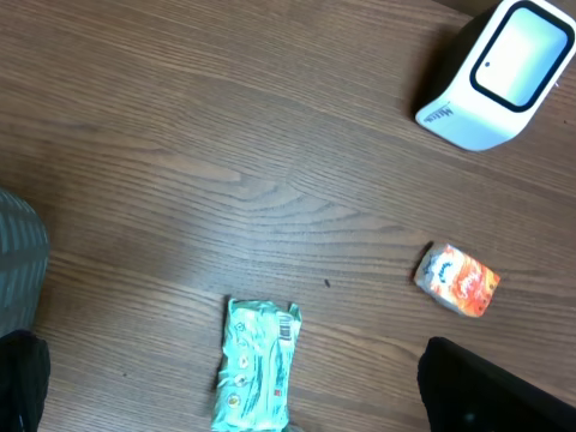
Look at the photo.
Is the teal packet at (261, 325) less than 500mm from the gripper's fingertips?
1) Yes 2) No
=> 1) Yes
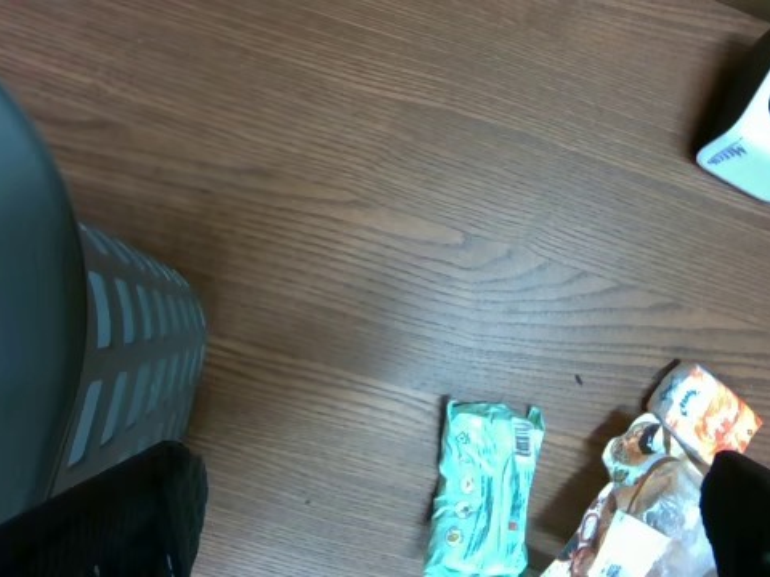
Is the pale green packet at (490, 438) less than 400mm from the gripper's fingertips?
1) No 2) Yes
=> 2) Yes
